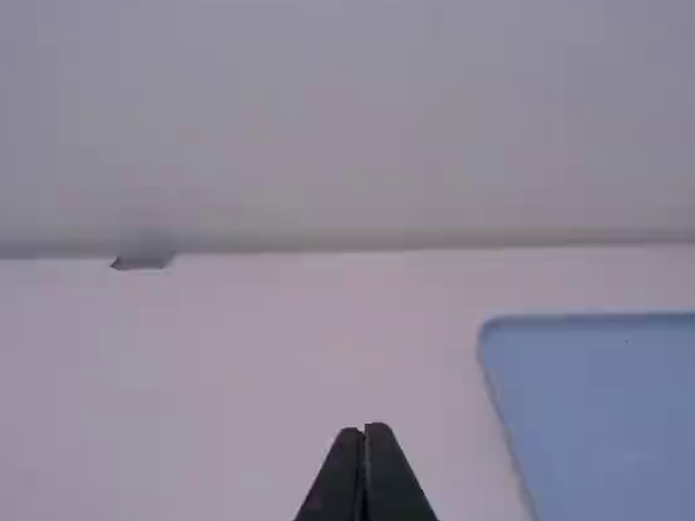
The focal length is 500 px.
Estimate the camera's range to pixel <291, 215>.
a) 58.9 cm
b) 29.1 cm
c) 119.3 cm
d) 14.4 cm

a)

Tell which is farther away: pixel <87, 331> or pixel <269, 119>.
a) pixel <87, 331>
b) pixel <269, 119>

b)

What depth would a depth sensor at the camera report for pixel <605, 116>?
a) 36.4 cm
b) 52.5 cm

b)

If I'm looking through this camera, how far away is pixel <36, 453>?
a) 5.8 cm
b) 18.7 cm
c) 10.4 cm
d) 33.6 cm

d)

